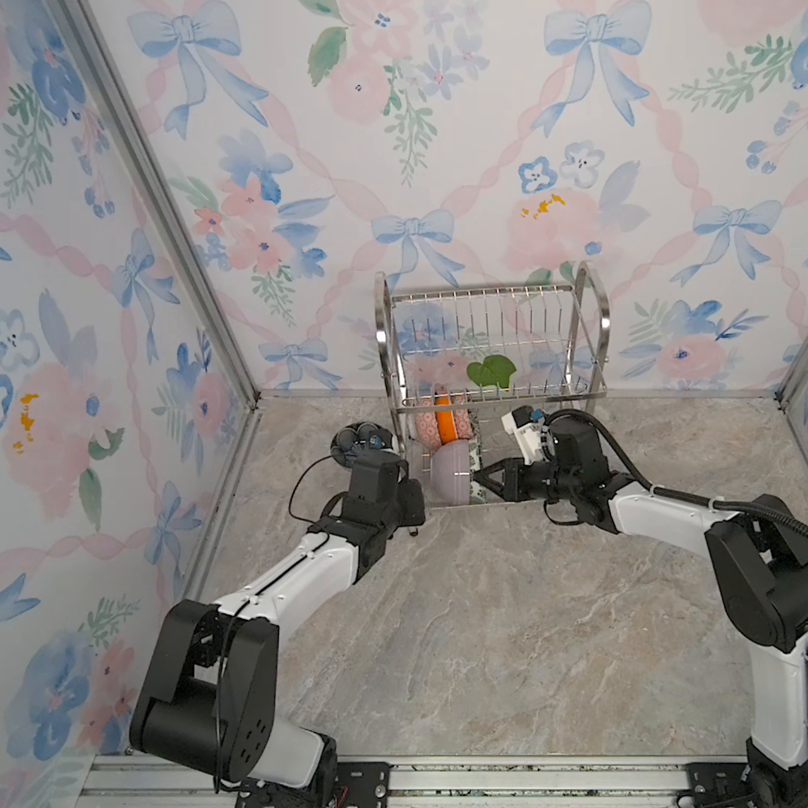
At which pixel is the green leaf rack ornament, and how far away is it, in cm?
(496, 370), 88.5 cm
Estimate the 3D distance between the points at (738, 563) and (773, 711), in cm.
21.3
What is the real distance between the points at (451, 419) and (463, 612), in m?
0.332
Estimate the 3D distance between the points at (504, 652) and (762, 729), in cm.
37.1
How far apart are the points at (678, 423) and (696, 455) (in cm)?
9.0
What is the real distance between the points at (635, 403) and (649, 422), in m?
0.056
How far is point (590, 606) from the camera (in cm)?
92.9
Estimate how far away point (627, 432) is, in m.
1.170
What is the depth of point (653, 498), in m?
0.683
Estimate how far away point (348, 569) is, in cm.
62.5
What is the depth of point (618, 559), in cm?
98.6
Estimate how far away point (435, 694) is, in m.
0.838
